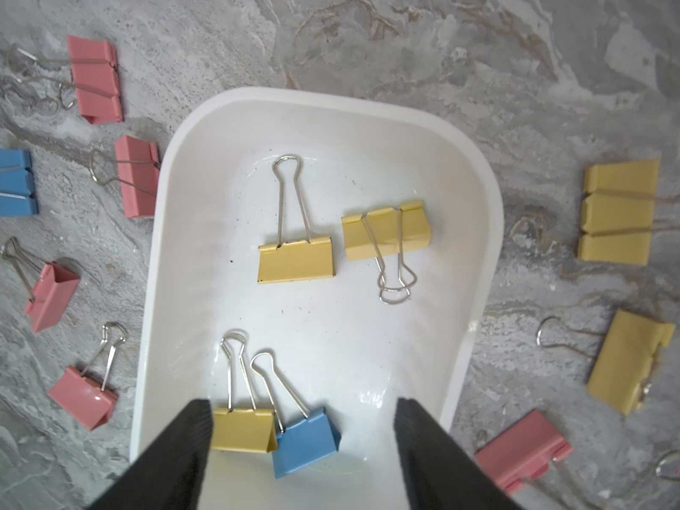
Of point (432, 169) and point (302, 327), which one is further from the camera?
point (302, 327)

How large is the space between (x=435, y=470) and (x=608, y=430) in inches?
8.07

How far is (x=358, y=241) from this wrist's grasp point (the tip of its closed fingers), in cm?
10.6

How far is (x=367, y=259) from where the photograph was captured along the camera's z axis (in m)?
0.20

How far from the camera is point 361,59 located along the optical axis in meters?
0.18

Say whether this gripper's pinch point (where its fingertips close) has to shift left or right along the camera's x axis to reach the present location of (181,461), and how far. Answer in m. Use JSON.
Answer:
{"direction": "left", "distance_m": 0.023}

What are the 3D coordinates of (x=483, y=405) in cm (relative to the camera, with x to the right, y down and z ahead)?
(9.4, 9.5, 20.7)

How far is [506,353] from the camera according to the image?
202 mm

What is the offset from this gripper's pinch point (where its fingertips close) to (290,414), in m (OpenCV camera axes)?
(-0.027, 0.062, 0.118)

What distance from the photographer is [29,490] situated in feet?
0.81

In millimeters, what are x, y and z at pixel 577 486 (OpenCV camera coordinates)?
(153, 141, 210)

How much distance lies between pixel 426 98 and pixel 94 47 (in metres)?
0.23

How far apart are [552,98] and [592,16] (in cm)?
4.2

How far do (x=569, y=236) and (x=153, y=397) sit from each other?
0.865 feet

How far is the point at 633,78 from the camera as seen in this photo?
0.18 m

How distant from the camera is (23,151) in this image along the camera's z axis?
0.20m

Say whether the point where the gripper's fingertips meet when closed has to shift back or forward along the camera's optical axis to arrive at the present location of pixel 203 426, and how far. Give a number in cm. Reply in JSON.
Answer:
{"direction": "back", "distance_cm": 2.3}

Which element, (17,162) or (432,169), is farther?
(17,162)

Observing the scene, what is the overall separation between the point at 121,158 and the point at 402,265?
20.2 cm

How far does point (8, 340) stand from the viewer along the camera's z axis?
229mm

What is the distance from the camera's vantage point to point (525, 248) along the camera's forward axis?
193 mm

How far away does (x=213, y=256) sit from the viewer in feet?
0.62

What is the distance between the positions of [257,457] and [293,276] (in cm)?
14.0

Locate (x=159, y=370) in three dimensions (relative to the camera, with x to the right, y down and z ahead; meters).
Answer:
(-0.107, 0.064, 0.157)
